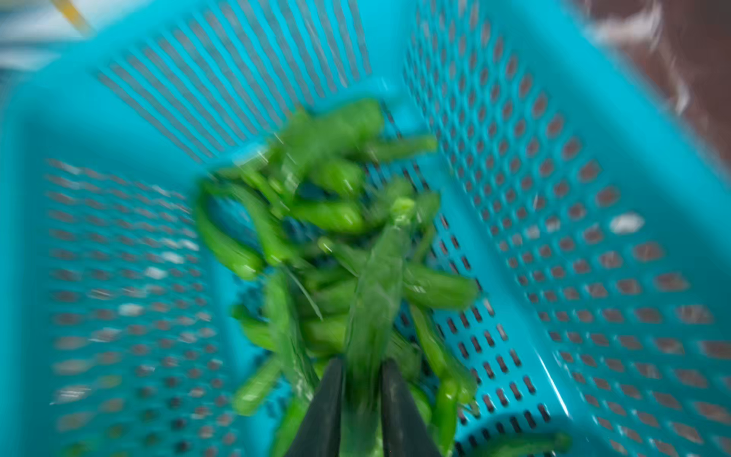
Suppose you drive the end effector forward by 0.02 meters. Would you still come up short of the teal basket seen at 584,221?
yes
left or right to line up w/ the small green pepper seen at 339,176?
left
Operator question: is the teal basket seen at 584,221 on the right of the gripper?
yes
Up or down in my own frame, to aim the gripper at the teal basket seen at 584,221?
up
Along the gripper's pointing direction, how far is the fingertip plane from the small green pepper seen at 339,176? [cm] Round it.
11
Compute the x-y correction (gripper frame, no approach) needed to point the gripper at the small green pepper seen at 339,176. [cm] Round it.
left: 2 / up: 4
